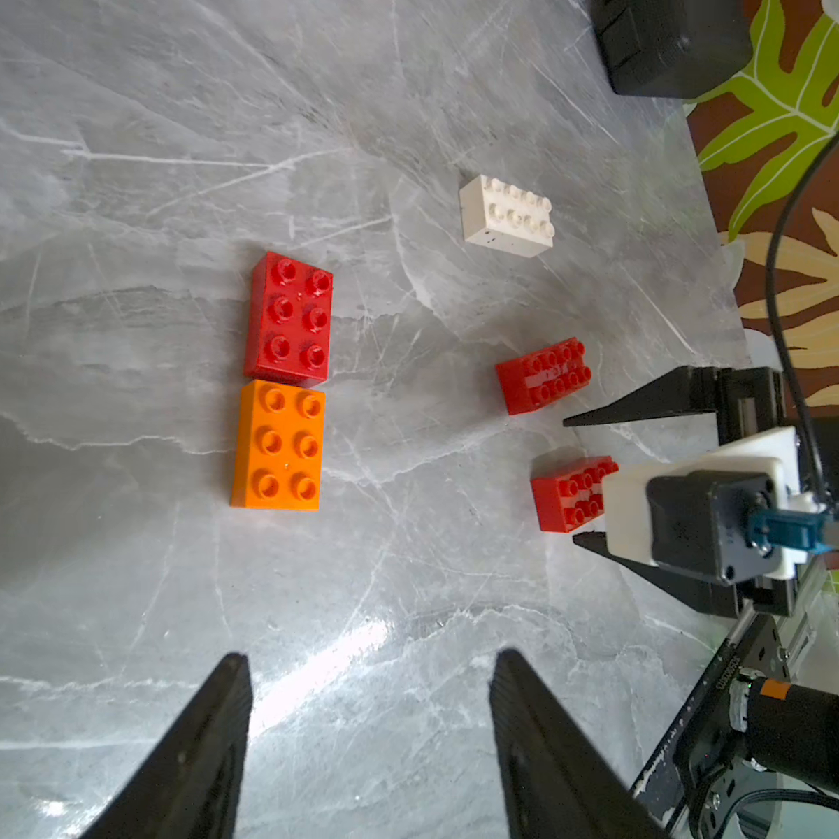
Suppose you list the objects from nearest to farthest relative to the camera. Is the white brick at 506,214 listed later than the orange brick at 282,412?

yes

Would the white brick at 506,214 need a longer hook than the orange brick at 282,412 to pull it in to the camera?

yes

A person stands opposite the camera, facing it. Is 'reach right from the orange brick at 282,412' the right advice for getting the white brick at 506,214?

no

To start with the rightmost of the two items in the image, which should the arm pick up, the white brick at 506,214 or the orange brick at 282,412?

the white brick

